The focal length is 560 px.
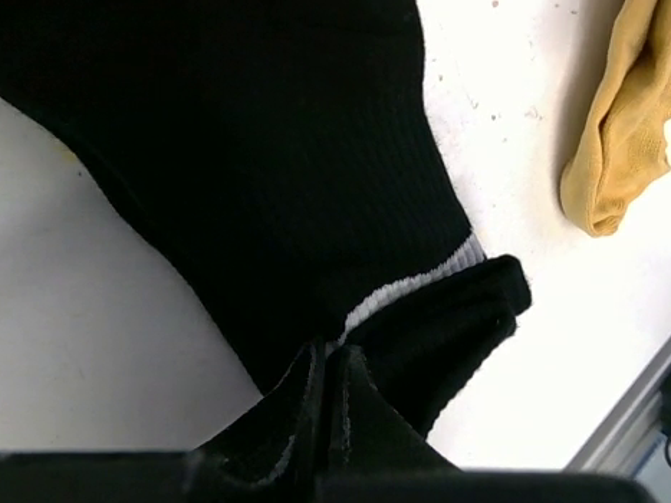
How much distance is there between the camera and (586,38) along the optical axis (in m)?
0.191

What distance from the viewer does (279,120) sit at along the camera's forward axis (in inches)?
4.79

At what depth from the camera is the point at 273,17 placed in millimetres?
115

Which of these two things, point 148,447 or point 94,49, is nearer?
point 94,49

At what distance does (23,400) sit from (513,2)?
162mm

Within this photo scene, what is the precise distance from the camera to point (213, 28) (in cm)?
10.8

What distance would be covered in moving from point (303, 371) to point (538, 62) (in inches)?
5.00

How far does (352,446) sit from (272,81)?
0.076 metres

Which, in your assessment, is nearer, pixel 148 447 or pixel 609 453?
pixel 148 447

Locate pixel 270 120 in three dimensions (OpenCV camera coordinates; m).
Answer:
(-0.013, -0.027, 0.121)

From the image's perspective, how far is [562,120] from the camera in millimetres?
196

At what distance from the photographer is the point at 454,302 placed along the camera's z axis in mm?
161

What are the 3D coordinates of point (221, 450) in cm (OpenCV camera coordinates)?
(-1.6, 2.8, 7.8)

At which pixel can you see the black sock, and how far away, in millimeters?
[233,128], 116 millimeters

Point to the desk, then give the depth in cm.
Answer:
(519, 56), 17.3 cm

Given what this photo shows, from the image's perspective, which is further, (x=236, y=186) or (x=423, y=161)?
(x=423, y=161)

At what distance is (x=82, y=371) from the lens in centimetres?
11.8

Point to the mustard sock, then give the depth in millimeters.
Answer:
(648, 69), 184 millimeters

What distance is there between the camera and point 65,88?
9.7 centimetres
